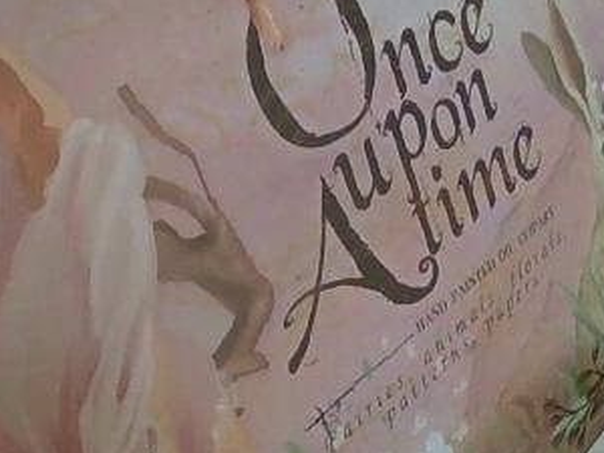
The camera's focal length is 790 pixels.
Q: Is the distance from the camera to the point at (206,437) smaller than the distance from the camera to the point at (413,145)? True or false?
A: true
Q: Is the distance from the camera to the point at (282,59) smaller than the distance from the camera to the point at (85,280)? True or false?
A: false
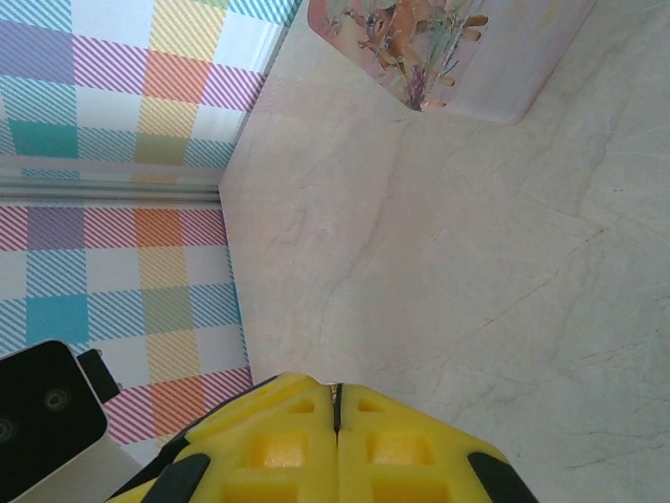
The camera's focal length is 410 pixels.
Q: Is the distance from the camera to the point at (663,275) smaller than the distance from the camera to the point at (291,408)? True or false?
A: false
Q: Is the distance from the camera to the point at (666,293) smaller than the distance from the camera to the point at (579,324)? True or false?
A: true
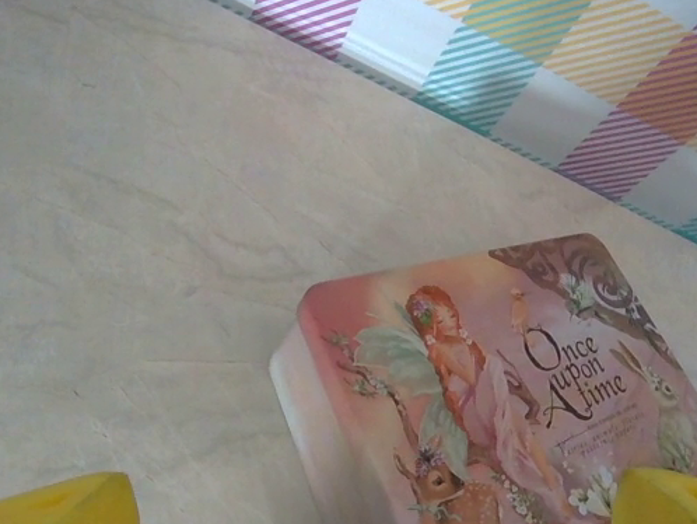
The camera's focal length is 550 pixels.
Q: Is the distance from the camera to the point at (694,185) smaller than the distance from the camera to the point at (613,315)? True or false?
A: false
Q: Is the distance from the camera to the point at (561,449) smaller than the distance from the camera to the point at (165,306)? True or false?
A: true
